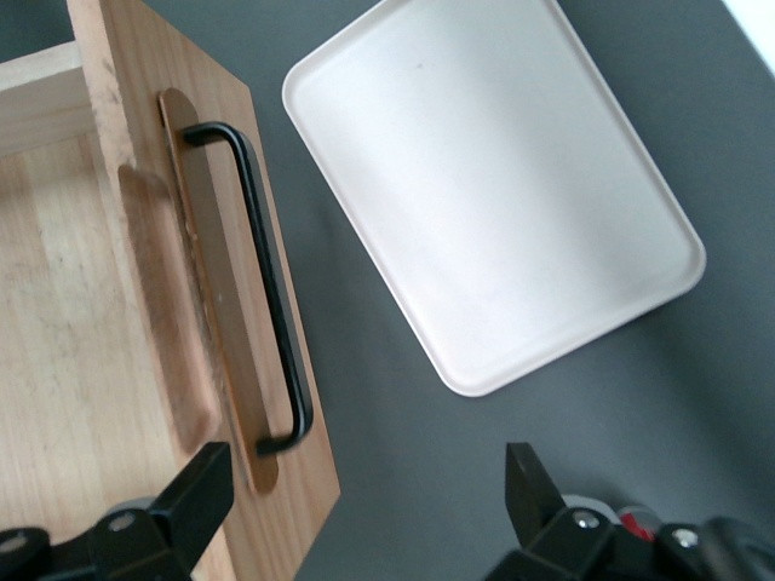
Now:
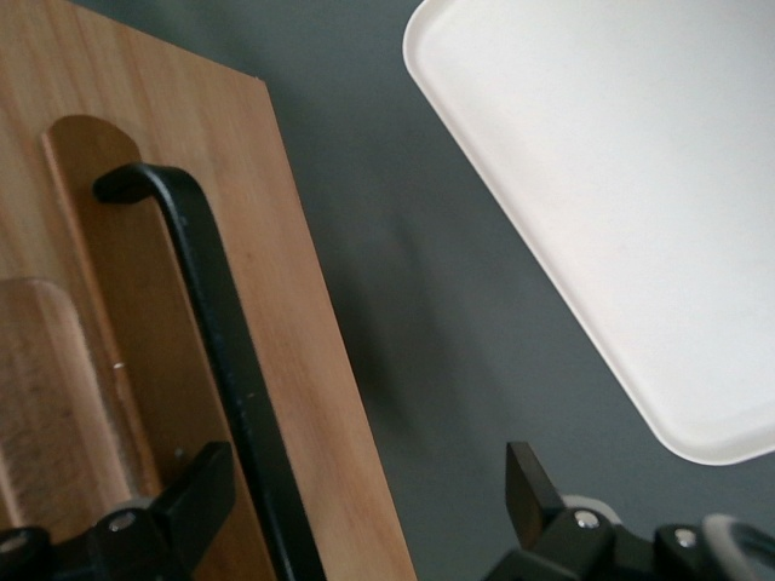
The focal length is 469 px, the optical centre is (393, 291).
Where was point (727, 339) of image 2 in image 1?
[483, 311]
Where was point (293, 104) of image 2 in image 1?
hidden
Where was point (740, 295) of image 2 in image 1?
[491, 282]
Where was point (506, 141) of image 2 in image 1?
[352, 168]
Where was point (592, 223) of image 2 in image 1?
[406, 230]
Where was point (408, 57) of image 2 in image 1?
[286, 99]
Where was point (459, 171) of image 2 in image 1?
[318, 185]
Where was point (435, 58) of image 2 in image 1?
[305, 103]
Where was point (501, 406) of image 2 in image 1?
[340, 362]
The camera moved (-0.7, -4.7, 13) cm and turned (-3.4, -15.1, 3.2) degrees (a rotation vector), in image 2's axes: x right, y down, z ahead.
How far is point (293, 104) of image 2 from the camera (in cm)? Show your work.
In image 1: hidden, so can't triangulate
Estimated depth: about 41.2 cm
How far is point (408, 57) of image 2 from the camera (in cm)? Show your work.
In image 1: (286, 99)
Lens distortion: small
Corrected for the turn = (286, 99) rotated by (3.4, 15.1, -3.2) degrees = (399, 74)
Parallax in y = 74 - 57 = 17 px
Pixels from centre = 74 - 291 = -217 px
Depth = (focal length * move down - pixels from centre * move ahead) / parallax = (469 * (-4.7) - (-217) * 13) / 17 = (-2204.3 - (-2821)) / 17 = 616.7 / 17 = 36.3 cm
